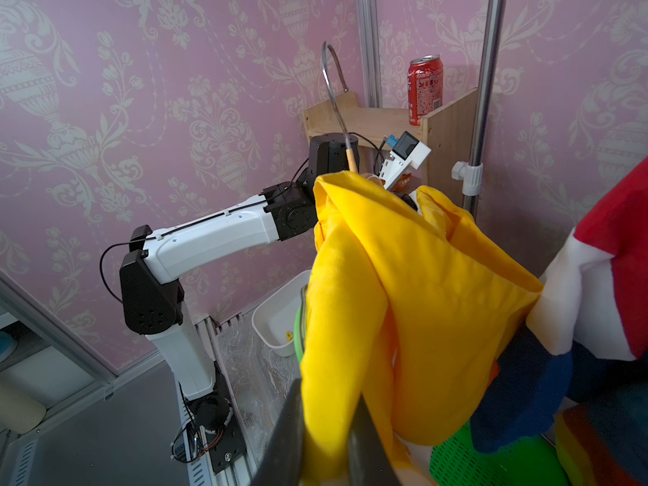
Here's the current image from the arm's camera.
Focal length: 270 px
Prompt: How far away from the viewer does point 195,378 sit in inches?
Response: 20.4 inches

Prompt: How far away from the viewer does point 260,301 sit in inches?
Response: 37.1 inches

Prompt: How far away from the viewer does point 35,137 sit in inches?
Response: 20.1 inches

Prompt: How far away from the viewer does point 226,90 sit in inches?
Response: 25.4 inches

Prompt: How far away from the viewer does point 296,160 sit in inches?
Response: 32.4 inches

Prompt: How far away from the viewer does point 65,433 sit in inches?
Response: 27.3 inches

